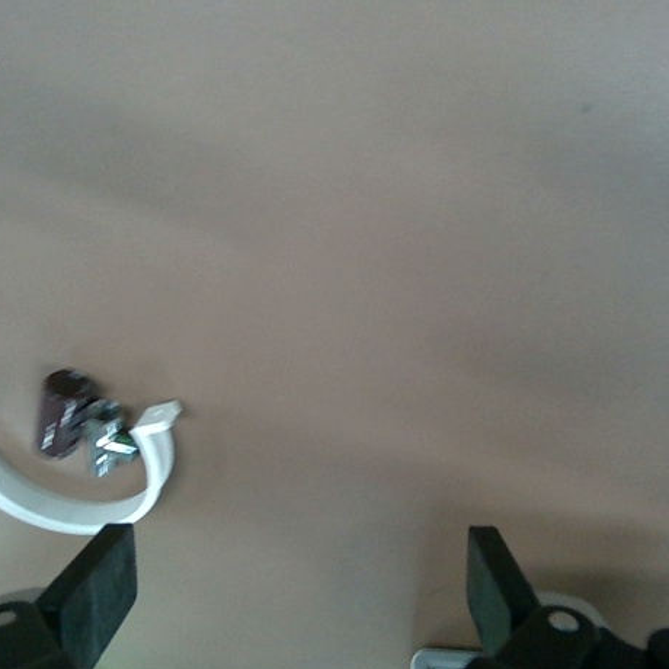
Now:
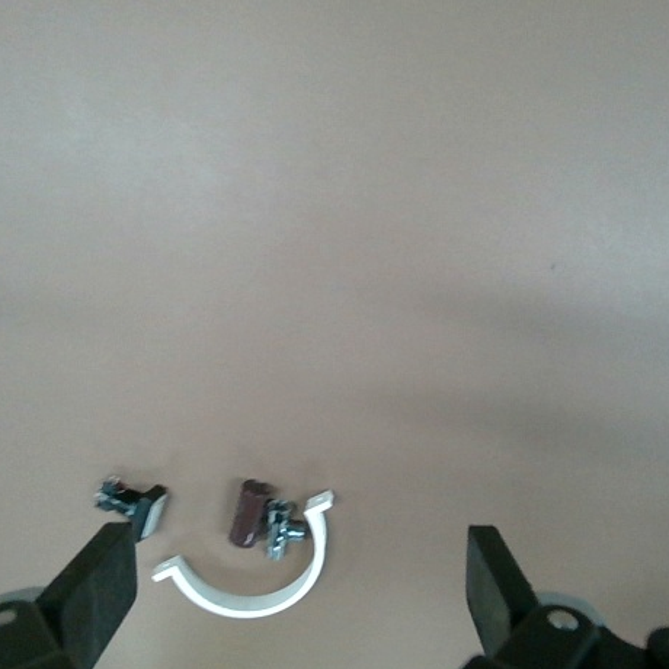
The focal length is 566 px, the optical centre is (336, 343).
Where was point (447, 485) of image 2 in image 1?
[346, 421]
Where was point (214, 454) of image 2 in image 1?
[12, 326]
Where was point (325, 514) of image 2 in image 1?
[168, 431]
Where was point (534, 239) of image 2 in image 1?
[565, 47]
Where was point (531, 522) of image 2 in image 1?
[457, 485]
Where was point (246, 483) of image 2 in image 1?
[55, 375]
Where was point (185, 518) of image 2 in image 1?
out of view
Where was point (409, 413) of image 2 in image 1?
[300, 317]
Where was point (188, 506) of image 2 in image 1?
out of view
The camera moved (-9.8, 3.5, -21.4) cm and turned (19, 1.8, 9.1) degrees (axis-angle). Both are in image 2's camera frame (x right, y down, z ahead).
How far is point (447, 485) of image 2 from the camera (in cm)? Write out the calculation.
Match in image 1: (346, 421)
Lens distortion: small
Without the rotation = (346, 421) rotated by (-19, -1.8, -9.1) degrees = (358, 627)
Shift in y = 627 − 485 = 142 px
Pixels from centre = 627 − 343 = 284 px
Depth = (focal length × move down − pixels from centre × move ahead) ÷ shift = (566 × 3.5 − 284 × (-21.4)) ÷ 142 = (1981 − (-6077.6)) ÷ 142 = 8058.6 ÷ 142 = 56.8 cm
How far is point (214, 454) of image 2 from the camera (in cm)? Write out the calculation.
Match in image 1: (12, 326)
Lens distortion: small
Without the rotation = (12, 326) rotated by (-19, -1.8, -9.1) degrees = (-17, 579)
Shift in x = -17 − 214 = -231 px
Pixels from centre = -17 − 336 = -353 px
Depth = (focal length × move right − pixels from centre × move ahead) ÷ shift = (566 × (-9.8) − (-353) × (-21.4)) ÷ (-231) = (-5546.8 − 7554.2) ÷ (-231) = -13101 ÷ (-231) = 56.7 cm
